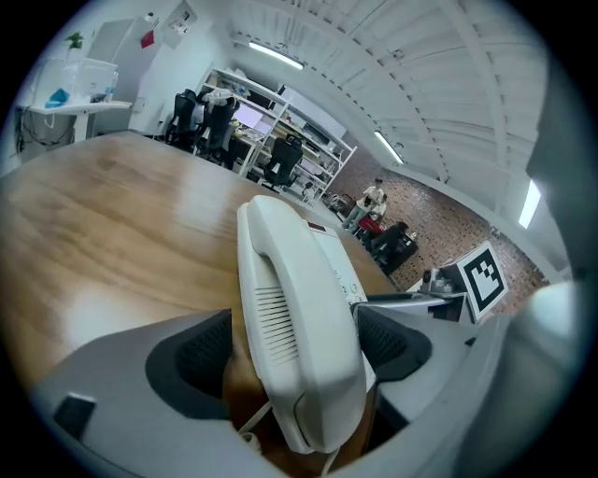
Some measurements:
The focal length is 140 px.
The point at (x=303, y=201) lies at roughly 364 cm from the camera.
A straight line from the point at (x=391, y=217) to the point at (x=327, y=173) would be 208 cm long.
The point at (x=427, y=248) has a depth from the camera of 238 cm.
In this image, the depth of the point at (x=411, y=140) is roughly 234 cm.
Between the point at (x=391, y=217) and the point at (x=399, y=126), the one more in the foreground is the point at (x=399, y=126).
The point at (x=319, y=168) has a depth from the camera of 320 cm.
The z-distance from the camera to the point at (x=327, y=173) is 329 cm.
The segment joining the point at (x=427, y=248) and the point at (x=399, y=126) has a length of 276 cm.
